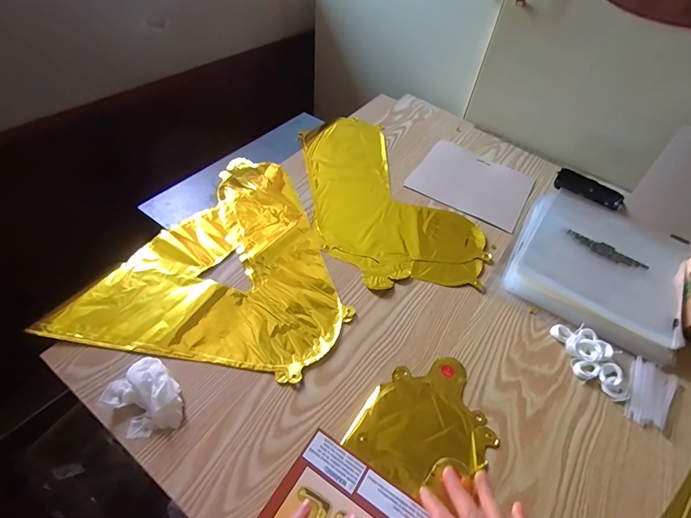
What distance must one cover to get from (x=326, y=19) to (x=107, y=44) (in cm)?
53.7

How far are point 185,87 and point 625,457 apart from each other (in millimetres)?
1150

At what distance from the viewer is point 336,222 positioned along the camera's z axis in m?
0.590

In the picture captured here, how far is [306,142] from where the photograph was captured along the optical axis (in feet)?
2.438

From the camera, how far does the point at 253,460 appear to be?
0.367 meters

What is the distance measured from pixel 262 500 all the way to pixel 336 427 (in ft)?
0.306

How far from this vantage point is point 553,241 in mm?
572

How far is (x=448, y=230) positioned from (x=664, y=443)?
0.358m

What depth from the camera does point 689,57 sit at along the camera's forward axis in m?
0.568

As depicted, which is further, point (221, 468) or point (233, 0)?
point (233, 0)

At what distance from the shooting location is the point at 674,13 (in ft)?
1.814

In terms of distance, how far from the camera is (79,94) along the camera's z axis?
84.3 centimetres

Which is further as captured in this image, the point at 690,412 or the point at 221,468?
the point at 690,412

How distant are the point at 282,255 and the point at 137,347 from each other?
209mm

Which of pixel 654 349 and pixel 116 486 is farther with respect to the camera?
pixel 116 486

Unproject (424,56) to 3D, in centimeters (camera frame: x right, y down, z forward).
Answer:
(25.1, -64.1, 119.7)

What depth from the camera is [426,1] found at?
1.101m

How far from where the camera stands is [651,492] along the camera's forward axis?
0.382 metres

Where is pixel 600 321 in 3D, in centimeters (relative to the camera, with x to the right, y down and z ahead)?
(33.9, 8.3, 50.3)

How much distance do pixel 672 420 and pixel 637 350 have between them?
3.24 inches

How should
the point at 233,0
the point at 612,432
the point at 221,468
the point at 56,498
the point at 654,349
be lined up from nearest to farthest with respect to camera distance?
the point at 221,468 < the point at 612,432 < the point at 654,349 < the point at 56,498 < the point at 233,0

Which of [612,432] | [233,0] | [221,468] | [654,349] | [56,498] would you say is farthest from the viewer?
[233,0]

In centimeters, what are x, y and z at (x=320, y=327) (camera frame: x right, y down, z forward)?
(-3.1, 8.4, 46.4)
